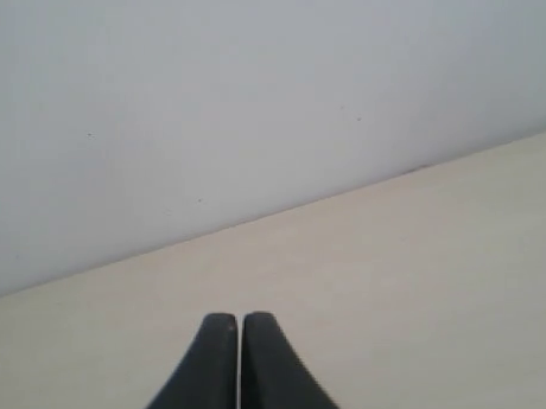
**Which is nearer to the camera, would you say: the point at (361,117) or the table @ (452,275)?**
the table @ (452,275)

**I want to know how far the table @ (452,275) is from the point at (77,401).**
13.1 inches

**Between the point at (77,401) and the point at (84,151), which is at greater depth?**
the point at (84,151)

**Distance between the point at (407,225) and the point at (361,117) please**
5.5 inches

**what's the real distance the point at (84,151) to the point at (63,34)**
5.2 inches

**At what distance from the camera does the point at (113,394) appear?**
19.3 inches

